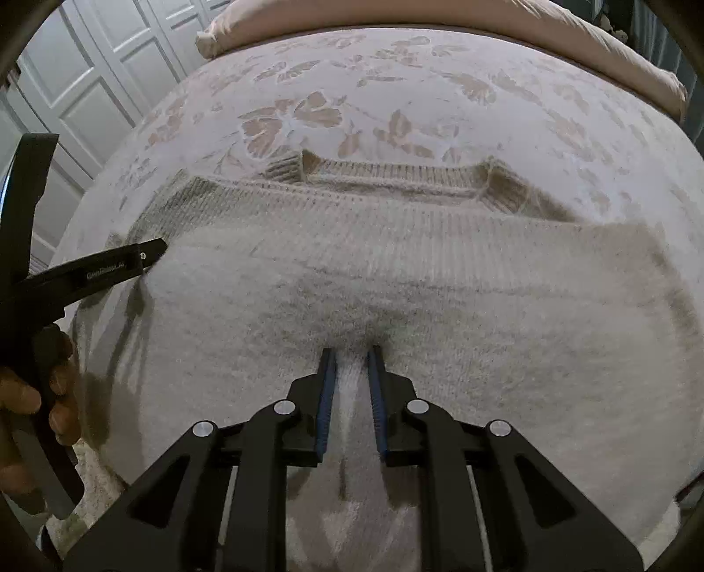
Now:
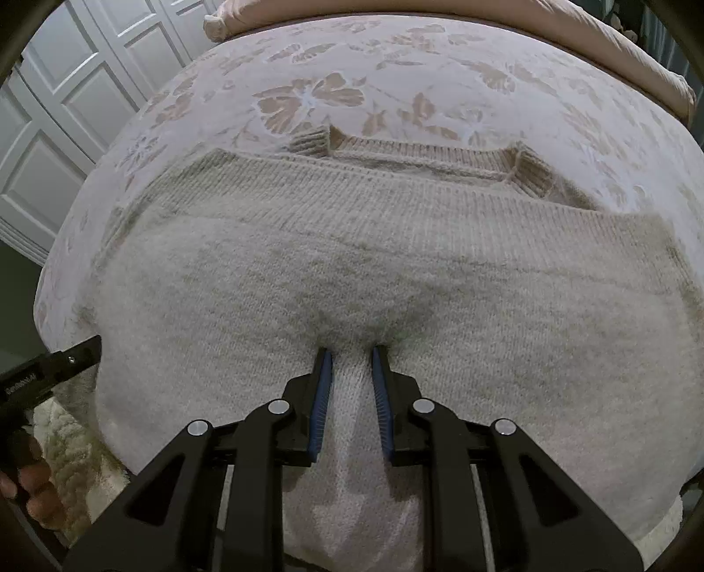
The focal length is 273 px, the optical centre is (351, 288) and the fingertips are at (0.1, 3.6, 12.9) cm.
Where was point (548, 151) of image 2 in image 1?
[525, 162]
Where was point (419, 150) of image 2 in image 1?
[391, 171]
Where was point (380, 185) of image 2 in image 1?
[347, 209]
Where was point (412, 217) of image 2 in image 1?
[374, 240]
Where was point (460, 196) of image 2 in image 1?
[426, 216]
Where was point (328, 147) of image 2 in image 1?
[301, 172]
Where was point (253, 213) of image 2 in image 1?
[228, 241]
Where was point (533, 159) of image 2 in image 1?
[505, 174]
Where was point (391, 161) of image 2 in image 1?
[361, 184]
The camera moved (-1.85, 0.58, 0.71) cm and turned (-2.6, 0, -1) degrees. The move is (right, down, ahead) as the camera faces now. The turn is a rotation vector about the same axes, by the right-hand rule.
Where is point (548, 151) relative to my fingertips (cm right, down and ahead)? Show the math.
In image 1: (525, 162)
Lens distortion: too large to triangulate
Depth ≈ 16.7 cm
Right of the camera ≈ 17.0 cm
Down from the camera ≈ -11.9 cm
From the fingertips = (right, down, depth) − fingertips = (17.0, -11.9, 16.7) − (0.1, 3.6, 12.9) = (16.9, -15.5, 3.8) cm
Would the fingertips close on that exact spot? no
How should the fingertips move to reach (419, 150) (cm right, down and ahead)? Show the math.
In image 1: (391, 171)
Lens distortion: too large to triangulate
Depth ≈ 17.0 cm
Right of the camera ≈ 4.8 cm
Down from the camera ≈ -9.7 cm
From the fingertips = (right, down, depth) − fingertips = (4.8, -9.7, 17.0) − (0.1, 3.6, 12.9) = (4.7, -13.3, 4.1) cm
Would the fingertips close on that exact spot? no
